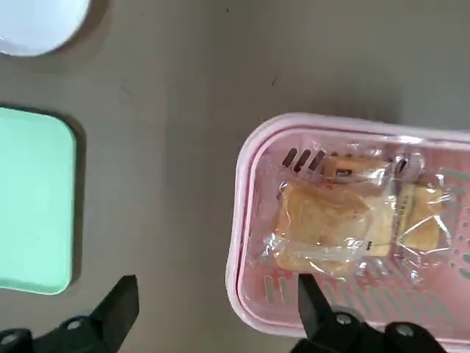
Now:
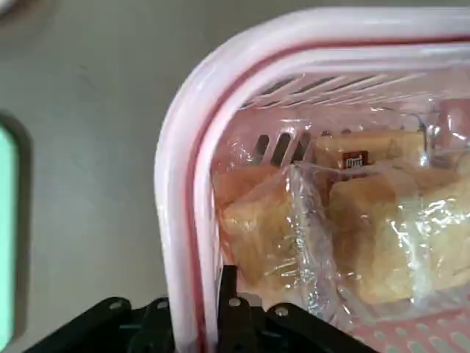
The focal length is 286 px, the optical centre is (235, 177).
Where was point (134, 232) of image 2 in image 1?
[160, 201]
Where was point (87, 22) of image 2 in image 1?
[125, 48]
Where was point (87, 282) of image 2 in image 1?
[125, 239]
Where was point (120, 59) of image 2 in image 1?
[149, 74]
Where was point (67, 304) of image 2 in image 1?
[111, 256]
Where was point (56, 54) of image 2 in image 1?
[104, 71]
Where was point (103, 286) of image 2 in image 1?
[137, 242]
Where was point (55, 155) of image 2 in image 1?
[102, 145]
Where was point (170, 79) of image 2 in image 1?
[186, 88]
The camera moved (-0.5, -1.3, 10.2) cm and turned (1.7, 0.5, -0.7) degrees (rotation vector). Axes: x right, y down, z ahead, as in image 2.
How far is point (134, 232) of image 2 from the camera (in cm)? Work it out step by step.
Match in image 1: (160, 201)
Lens distortion: small
With the camera's turn undone = (160, 201) rotated by (-1.7, -0.5, 0.7) degrees = (157, 209)
Shift in x = 157 - 134 = 23 px
Pixels from centre = 157 - 235 = -78 px
Depth = (focal length * move right - pixels from centre * move ahead) / shift = (286 * (-0.5) - (-78) * 10.2) / 23 = (-143 - (-795.6)) / 23 = 652.6 / 23 = 28.4 cm
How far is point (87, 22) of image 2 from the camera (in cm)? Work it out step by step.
Match in image 1: (125, 48)
Lens distortion: small
With the camera's turn undone = (125, 48) rotated by (-1.7, -0.5, 0.7) degrees = (125, 56)
Shift in x = 125 - 87 = 38 px
Pixels from centre = 125 - 235 = -110 px
Depth = (focal length * move right - pixels from centre * move ahead) / shift = (286 * (-0.5) - (-110) * 10.2) / 38 = (-143 - (-1122)) / 38 = 979 / 38 = 25.8 cm
